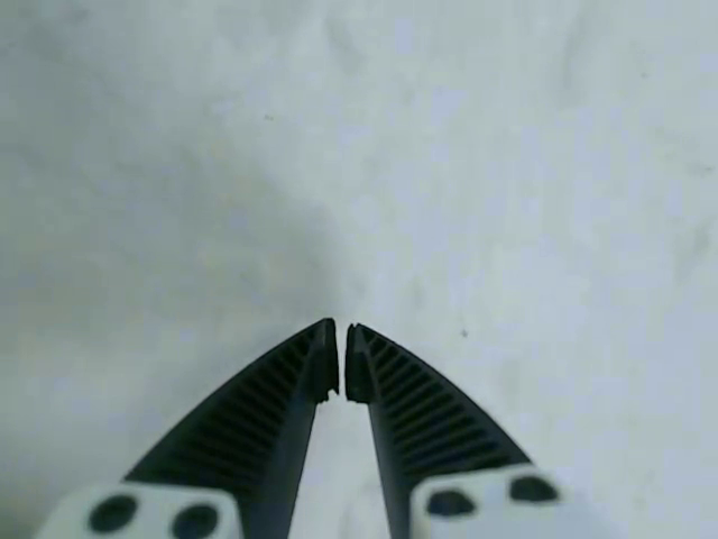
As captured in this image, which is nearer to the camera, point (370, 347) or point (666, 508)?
point (370, 347)

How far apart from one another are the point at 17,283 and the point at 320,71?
0.297 feet

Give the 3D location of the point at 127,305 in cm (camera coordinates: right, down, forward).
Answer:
(-6.2, 0.9, 12.9)

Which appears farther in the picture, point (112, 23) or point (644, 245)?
point (644, 245)

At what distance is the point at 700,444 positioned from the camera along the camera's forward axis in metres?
0.15

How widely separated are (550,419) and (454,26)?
0.11 meters

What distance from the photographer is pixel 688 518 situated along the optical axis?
0.16 m

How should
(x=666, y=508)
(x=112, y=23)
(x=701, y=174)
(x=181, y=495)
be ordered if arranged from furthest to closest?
(x=666, y=508)
(x=701, y=174)
(x=112, y=23)
(x=181, y=495)

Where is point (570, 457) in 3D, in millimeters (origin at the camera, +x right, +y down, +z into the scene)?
(59, 56, 151)

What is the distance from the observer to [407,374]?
105 mm

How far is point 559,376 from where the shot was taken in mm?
144

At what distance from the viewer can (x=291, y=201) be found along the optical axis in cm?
12.6

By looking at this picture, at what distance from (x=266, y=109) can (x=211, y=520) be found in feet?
0.29

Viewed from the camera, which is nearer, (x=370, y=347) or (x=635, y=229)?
(x=370, y=347)

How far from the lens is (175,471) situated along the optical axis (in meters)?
0.08

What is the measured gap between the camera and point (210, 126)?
12.0cm

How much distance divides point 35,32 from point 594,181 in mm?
137

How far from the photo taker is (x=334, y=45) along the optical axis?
0.389ft

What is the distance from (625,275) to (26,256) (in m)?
0.15

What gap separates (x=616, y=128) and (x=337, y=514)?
13.3 cm

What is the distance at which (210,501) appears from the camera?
2.94 inches

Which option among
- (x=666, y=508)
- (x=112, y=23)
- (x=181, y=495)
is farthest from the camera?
(x=666, y=508)

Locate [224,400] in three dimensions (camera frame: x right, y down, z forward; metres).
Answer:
(-0.028, 0.025, 0.097)
